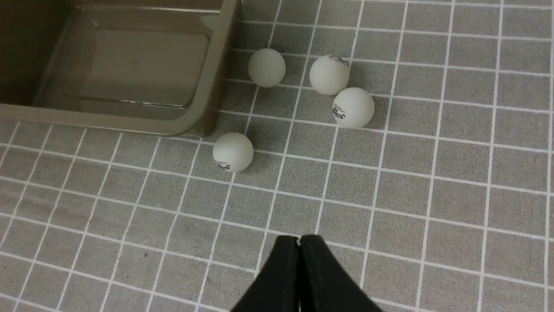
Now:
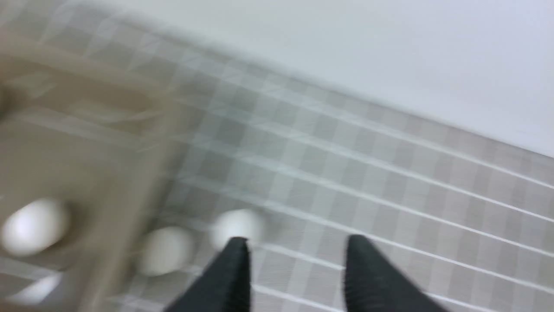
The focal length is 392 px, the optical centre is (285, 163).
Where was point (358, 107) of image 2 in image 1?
out of view
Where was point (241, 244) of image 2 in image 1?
on the gripper
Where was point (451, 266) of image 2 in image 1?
[540, 45]
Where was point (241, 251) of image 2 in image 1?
on the gripper
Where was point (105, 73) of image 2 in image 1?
out of view
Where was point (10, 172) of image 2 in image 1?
[144, 50]
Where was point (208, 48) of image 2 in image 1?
out of view
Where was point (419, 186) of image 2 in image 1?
out of view
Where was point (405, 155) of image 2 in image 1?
out of view
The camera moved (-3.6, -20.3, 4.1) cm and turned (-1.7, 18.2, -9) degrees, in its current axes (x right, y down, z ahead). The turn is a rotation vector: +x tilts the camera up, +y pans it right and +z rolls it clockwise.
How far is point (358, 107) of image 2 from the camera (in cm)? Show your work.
In image 1: out of view, so can't triangulate
Depth by eye ~ 44.0 cm
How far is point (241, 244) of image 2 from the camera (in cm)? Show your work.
In image 1: it moves with the camera, so can't triangulate
Depth by eye ~ 10.8 cm
